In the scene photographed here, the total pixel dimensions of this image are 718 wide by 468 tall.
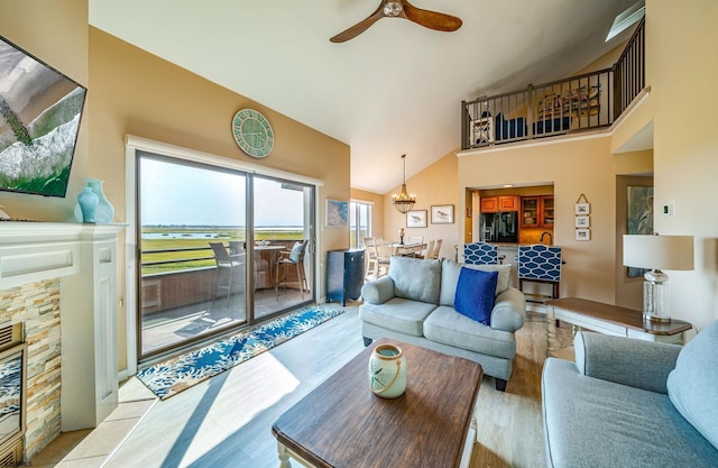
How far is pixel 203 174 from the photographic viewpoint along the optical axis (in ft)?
9.77

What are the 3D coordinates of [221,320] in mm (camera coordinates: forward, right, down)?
(3213, -1664, 1046)

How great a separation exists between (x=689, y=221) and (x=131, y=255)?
14.9 feet

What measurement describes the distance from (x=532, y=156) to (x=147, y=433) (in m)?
5.40

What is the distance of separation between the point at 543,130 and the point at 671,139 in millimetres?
2337

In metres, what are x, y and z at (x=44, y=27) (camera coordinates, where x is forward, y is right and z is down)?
(1.54, -1.83, -1.20)

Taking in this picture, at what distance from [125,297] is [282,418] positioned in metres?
2.12

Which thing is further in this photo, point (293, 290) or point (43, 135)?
point (293, 290)

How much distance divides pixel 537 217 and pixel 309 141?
18.5 ft

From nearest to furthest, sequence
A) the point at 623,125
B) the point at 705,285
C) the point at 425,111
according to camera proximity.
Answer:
1. the point at 705,285
2. the point at 623,125
3. the point at 425,111

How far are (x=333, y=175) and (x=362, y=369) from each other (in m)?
3.70

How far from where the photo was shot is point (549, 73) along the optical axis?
5125 mm

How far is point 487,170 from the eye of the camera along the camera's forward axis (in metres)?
4.51

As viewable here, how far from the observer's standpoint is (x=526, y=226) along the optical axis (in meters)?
6.52

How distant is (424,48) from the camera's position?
3354 mm

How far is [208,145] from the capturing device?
9.50 feet

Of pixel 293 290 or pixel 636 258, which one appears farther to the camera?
pixel 293 290

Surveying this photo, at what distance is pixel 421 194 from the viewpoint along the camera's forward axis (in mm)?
7719

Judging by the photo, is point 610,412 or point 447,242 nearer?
point 610,412

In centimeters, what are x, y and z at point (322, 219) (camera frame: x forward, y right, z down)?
(449, -62, -25)

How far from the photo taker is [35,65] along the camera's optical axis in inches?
54.2

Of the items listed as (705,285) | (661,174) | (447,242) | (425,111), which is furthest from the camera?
(447,242)

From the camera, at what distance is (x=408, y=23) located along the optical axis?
9.59 feet
